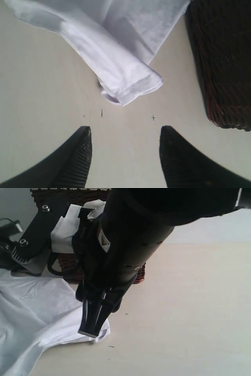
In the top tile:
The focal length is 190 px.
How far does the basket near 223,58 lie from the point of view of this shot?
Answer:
Approximately 35.2 centimetres
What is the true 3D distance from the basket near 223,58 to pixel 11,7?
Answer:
Approximately 36.9 centimetres
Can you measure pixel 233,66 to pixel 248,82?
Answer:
Approximately 3.7 centimetres
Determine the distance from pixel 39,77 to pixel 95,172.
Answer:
Approximately 18.5 centimetres
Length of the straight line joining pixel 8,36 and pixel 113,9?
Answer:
Approximately 18.0 centimetres
